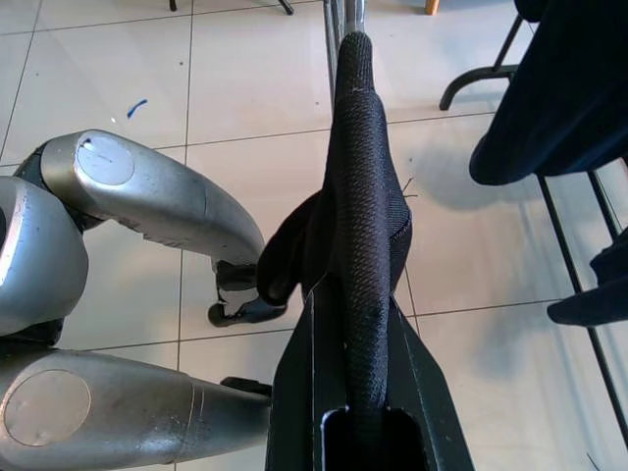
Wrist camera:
Does the spot at (513, 308) sit beyond the 430 mm mark from the camera? True or false?
True
i need the depth for the spot at (457, 350)
[millimeters] Number only.
837
What is the depth value of the spot at (469, 323) in millimeters? Number only.
853
Determine the distance from the spot at (534, 45) to the spot at (457, 350). [millimeters] Number only.
597
camera to the spot at (329, 363) distance pls
[millimeters] Number only.
67
What's the z-distance of the spot at (105, 412) from the camera in millimeters? Number only.
299
Now find how far the spot at (469, 323) is from the spot at (513, 308). [millimeters] Number only.
102
